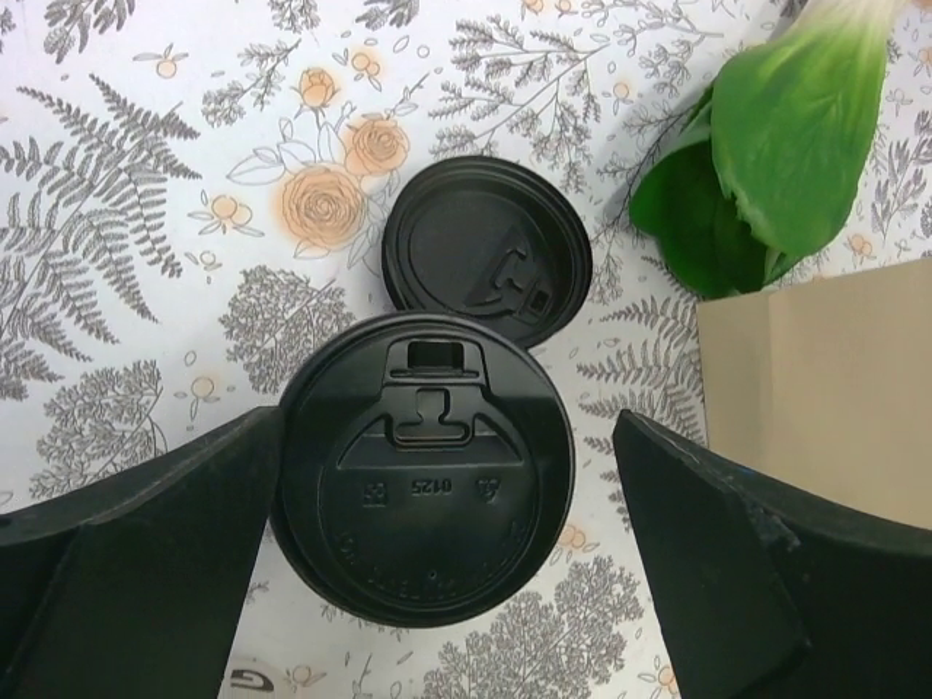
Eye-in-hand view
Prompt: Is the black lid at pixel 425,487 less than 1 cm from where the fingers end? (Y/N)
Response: N.

